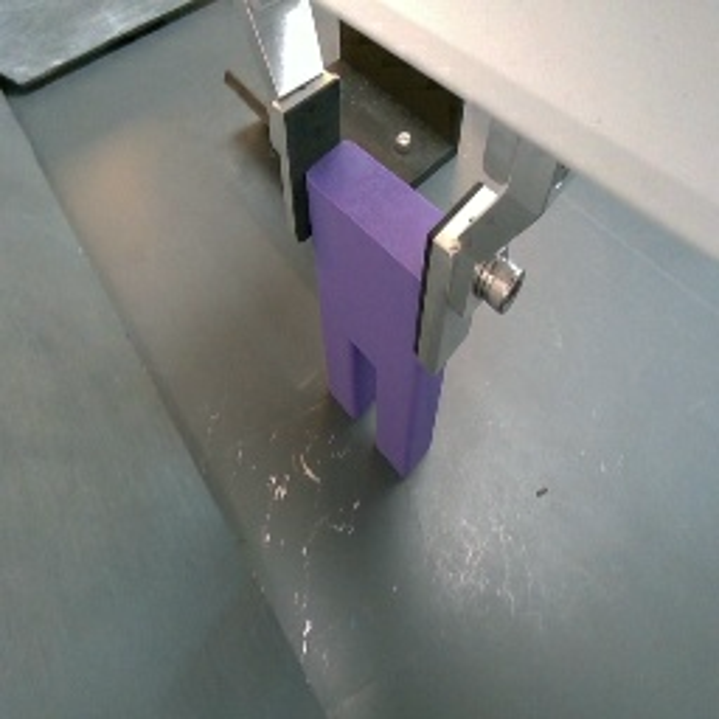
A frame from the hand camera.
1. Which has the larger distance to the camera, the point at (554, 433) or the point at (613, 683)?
The point at (554, 433).
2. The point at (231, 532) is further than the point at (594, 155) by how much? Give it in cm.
Approx. 12.8 cm.
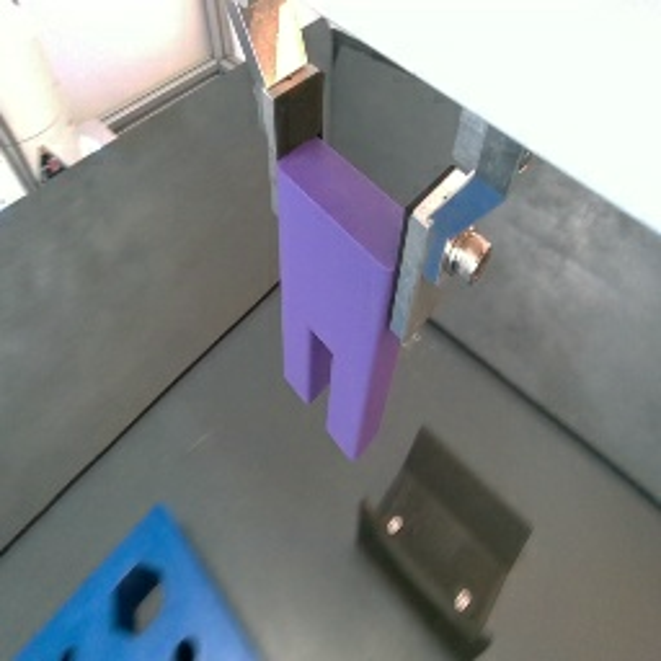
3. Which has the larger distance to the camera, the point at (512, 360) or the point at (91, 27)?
The point at (91, 27).
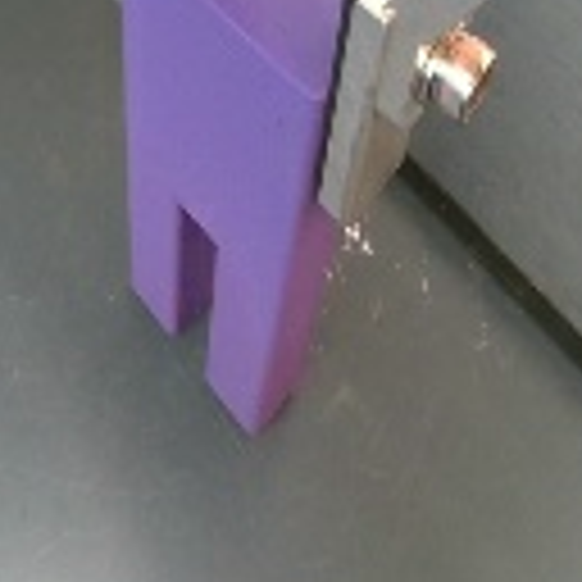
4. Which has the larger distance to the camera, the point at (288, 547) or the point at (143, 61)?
The point at (288, 547).
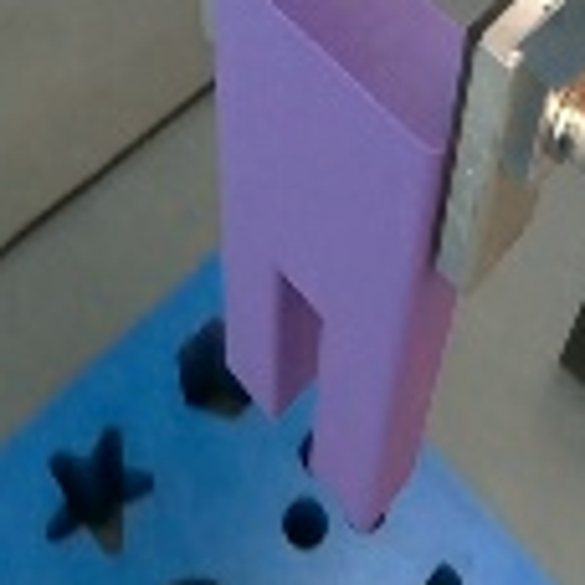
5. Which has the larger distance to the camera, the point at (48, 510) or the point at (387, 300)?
The point at (48, 510).
